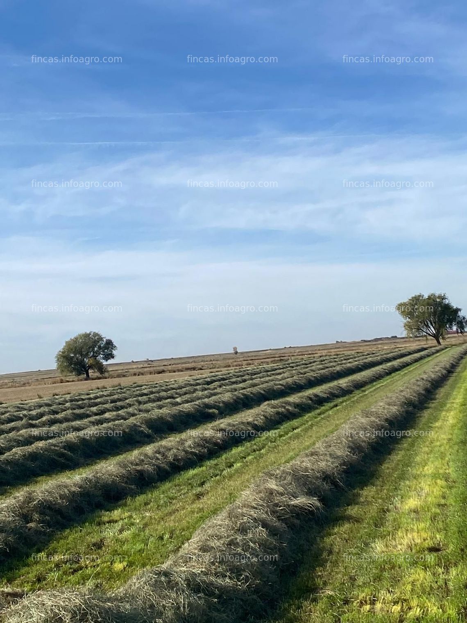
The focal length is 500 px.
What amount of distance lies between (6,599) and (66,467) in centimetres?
901

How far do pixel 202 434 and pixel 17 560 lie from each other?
29.1ft

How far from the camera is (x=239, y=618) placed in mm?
6254

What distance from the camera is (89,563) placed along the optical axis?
7.98 m

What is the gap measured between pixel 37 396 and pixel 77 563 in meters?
33.7

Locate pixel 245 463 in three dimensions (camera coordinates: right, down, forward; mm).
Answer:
(353, 4291, 14266)

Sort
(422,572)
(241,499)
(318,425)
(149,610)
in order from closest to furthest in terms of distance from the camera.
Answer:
(149,610), (422,572), (241,499), (318,425)

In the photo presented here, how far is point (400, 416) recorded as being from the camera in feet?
65.0

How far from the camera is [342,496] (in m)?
10.8

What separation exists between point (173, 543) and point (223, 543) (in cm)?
155

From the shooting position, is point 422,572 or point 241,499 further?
point 241,499

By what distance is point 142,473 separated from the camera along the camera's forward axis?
1295 centimetres

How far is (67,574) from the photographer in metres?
7.64

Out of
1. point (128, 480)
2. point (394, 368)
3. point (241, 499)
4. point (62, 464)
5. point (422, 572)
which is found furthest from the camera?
point (394, 368)

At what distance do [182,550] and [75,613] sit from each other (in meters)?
2.25

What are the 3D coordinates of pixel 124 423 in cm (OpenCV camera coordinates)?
(-430, 441, 1988)

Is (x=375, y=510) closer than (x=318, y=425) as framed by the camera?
Yes

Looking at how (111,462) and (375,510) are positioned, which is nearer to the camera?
(375,510)

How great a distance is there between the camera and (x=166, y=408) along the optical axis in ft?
76.4

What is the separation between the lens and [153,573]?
638 centimetres

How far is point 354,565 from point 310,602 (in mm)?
1197

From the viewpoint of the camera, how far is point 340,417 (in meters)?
21.4

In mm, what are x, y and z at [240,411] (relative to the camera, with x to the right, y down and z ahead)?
(362, 5038, 25484)
